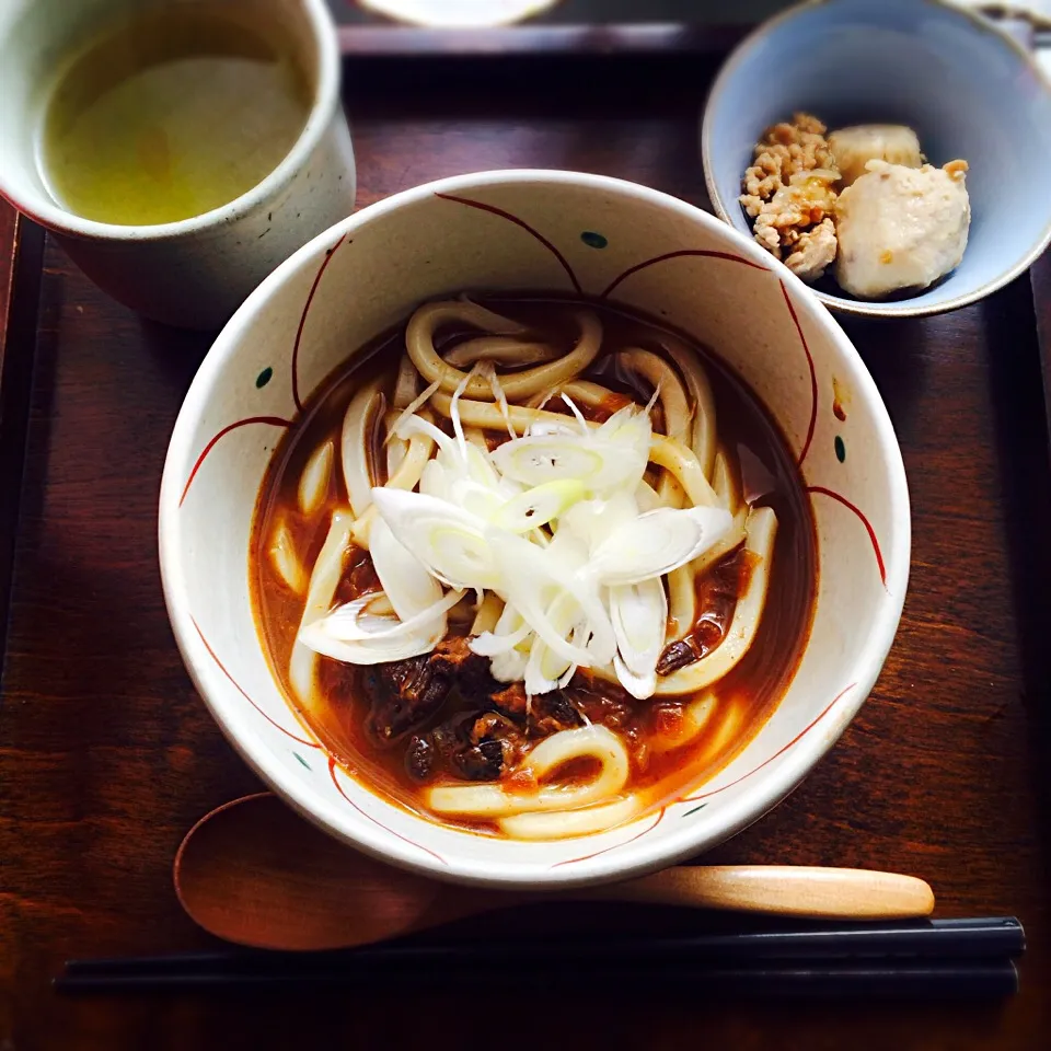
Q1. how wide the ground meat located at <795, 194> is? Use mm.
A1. 23 millimetres

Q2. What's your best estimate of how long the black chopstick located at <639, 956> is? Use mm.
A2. 217 millimetres

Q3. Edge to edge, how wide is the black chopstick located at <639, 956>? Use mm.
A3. 8 millimetres

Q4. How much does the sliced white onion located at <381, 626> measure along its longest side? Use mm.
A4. 36 millimetres

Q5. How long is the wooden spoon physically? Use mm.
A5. 169 millimetres

